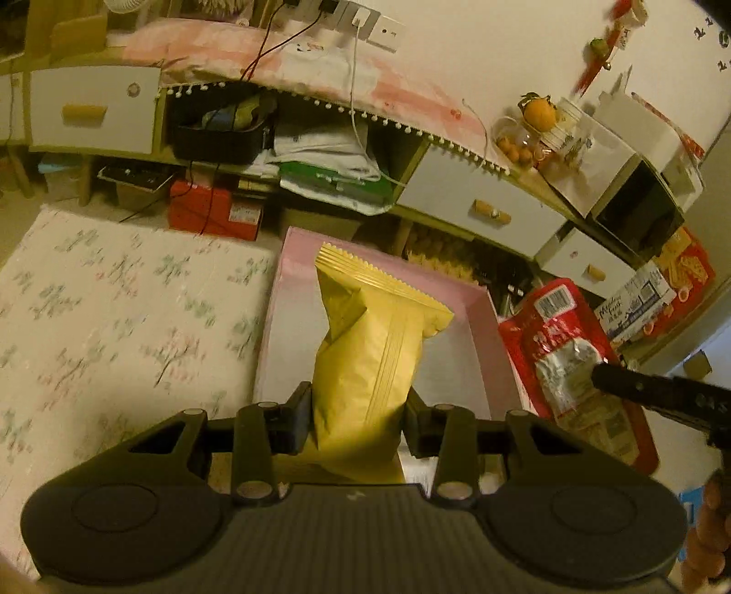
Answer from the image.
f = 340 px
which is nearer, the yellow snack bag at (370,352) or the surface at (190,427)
The surface at (190,427) is the nearer one.
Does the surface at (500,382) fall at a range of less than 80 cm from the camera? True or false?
true
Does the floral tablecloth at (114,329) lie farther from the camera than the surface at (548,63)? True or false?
false
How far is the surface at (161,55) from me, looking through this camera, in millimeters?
Depth: 417 mm.
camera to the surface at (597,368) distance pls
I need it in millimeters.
Looks like 166 mm.
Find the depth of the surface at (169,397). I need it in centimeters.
22.7 cm or so.
